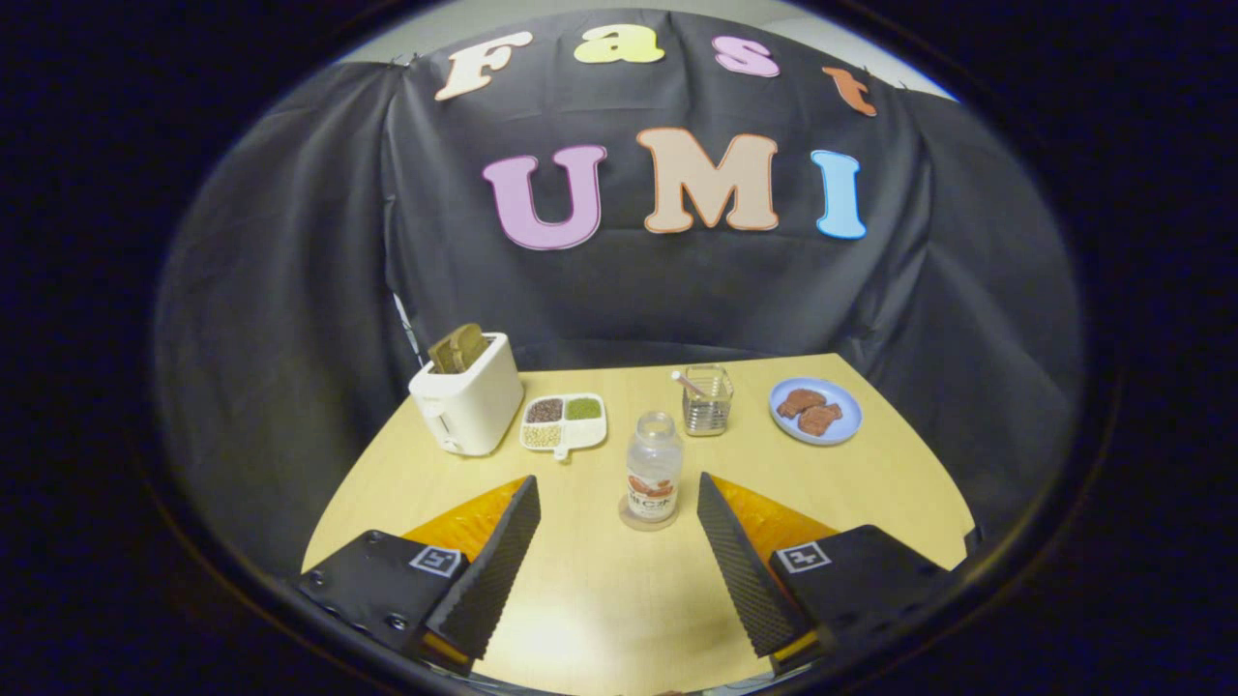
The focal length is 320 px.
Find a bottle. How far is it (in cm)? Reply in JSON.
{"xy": [653, 468], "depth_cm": 29.9}
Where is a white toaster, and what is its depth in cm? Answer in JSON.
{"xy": [467, 397], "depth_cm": 42.4}
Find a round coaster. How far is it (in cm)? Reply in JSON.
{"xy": [647, 520], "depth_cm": 36.2}
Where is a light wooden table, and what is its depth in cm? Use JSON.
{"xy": [869, 483], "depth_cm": 36.8}
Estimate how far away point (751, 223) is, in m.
0.67
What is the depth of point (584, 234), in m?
0.68
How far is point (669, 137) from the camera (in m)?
0.55
